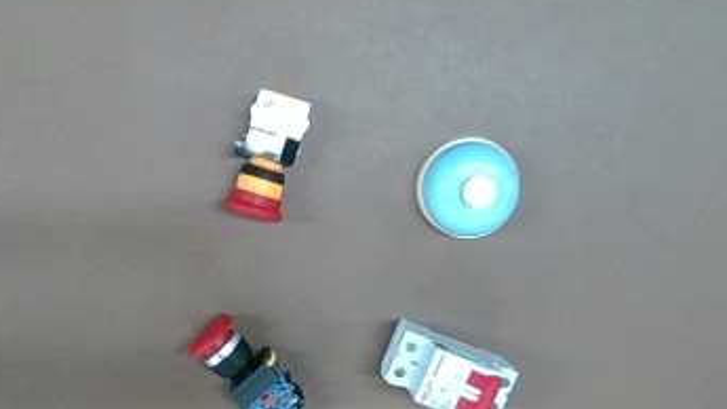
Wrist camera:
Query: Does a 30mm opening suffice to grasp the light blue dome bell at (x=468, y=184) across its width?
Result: no
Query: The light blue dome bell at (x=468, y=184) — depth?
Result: 49.0cm
